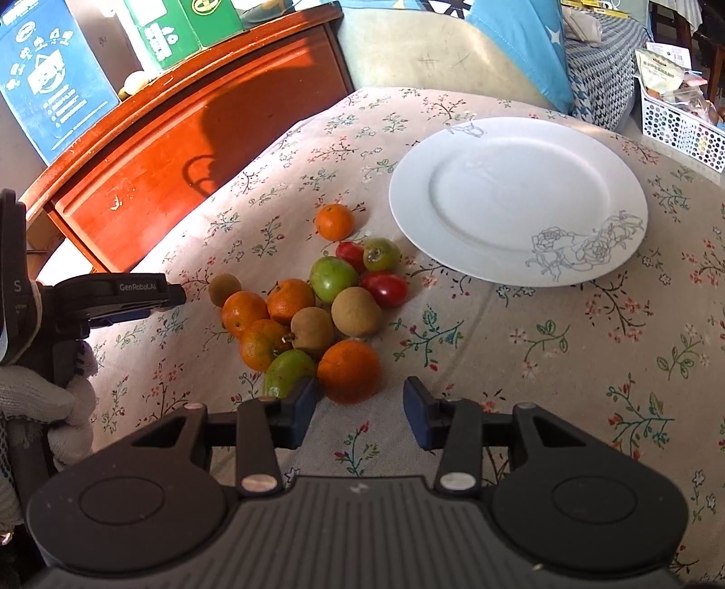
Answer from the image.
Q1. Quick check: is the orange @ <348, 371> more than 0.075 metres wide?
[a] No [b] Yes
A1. a

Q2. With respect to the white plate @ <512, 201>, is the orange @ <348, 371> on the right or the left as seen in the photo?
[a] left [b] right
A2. a

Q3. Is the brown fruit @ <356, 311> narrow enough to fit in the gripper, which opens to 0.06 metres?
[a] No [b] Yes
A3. b

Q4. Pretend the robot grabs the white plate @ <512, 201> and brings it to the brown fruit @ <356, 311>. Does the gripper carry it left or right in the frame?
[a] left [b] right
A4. a

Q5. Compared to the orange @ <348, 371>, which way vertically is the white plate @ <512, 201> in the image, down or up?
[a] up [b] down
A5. a

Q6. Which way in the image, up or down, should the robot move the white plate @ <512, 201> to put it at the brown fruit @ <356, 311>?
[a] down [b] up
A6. a

